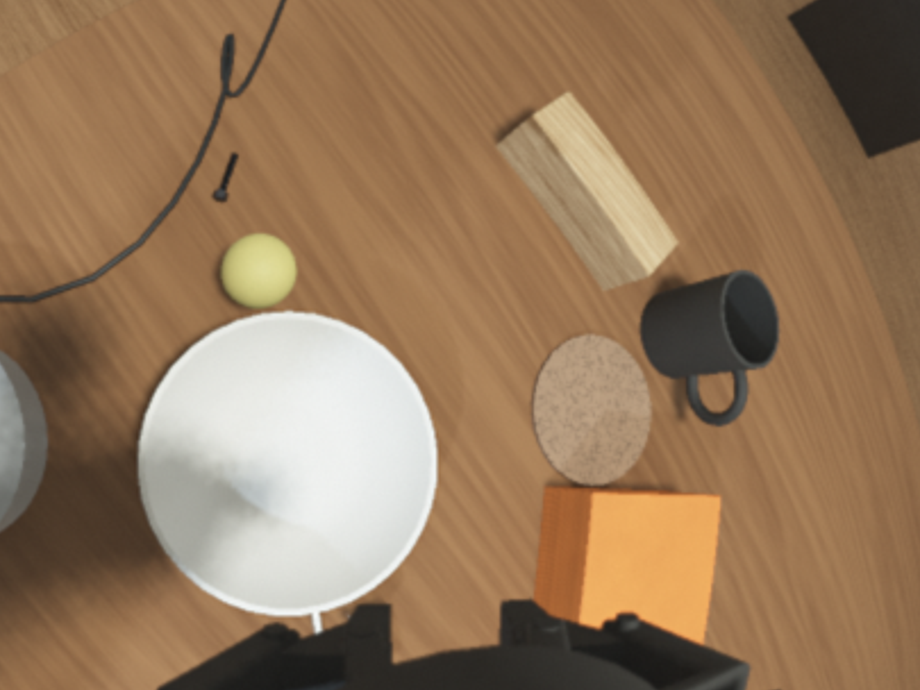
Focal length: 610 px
Query: What planar nudge makes the fingers point straight at the bolt at column 221, row 189? (Unit: m)
Result: left: 0.108 meters; up: 0.156 meters
Query: Specify the displacement of the fingertips to the bowl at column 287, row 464, resolved along the gripper's left-right, up-down and forward-back axes. (Unit: m)
Result: left: 0.069 meters; up: 0.002 meters; forward: 0.208 meters
Query: Aligning with the coaster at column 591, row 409. Lateral correction? Vertical correction? (Unit: m)
Result: right: 0.122 meters; up: 0.025 meters
Query: if the hand moves 0.1 meters straight ahead, does it still fall short of the block at column 589, row 194
Result: yes
